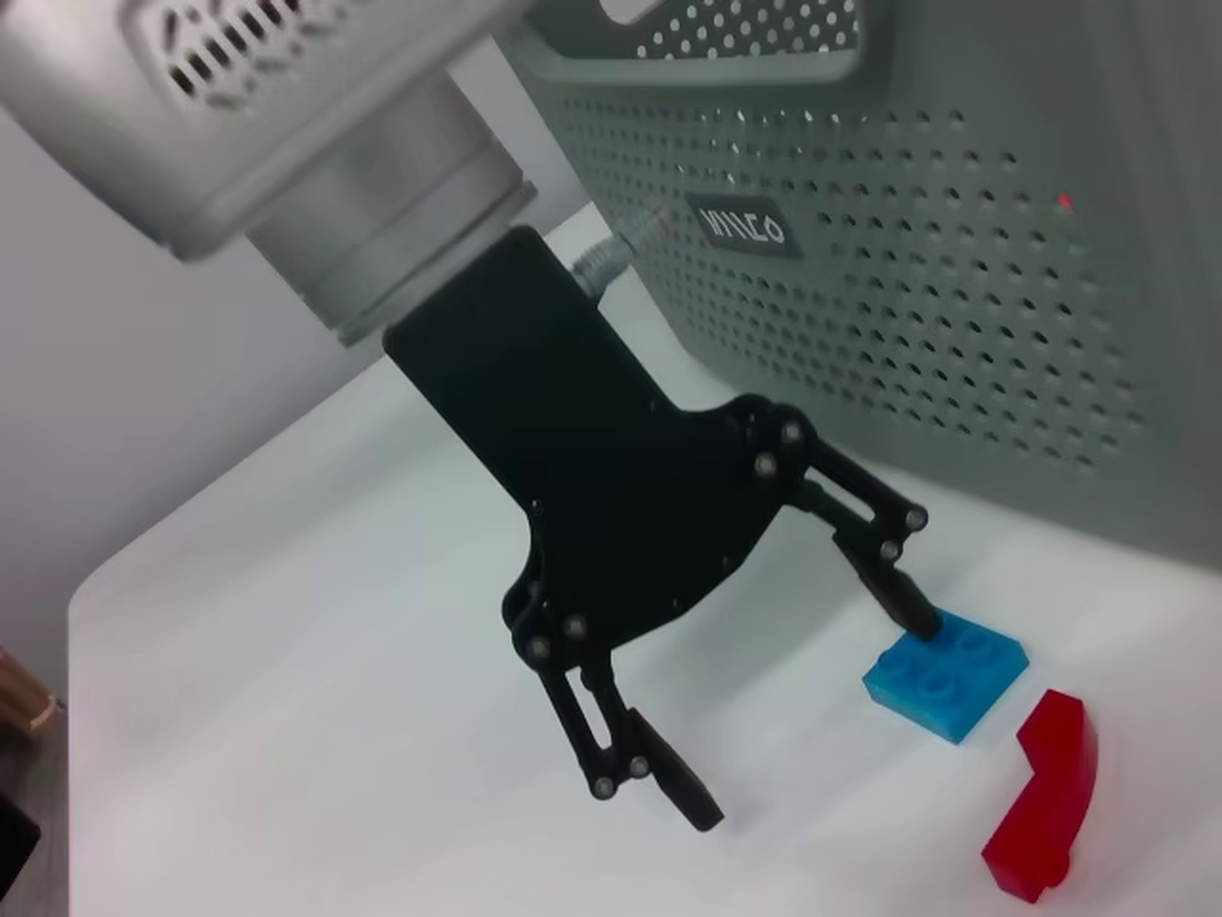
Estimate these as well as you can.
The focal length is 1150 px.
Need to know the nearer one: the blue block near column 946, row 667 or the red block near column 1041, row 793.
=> the red block
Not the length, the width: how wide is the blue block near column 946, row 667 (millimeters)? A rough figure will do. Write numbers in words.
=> thirty-one millimetres
